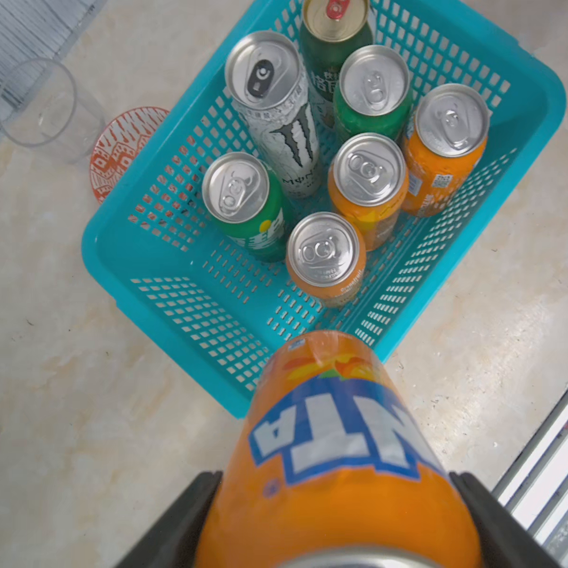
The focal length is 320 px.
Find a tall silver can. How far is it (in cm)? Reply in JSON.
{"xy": [265, 69], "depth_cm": 21.7}
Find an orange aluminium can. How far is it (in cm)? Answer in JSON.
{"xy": [335, 486], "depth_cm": 6.0}
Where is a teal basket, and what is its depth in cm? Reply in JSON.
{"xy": [218, 306], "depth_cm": 34.0}
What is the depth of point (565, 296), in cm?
33.4
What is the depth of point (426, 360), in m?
0.34
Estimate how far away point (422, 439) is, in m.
0.08
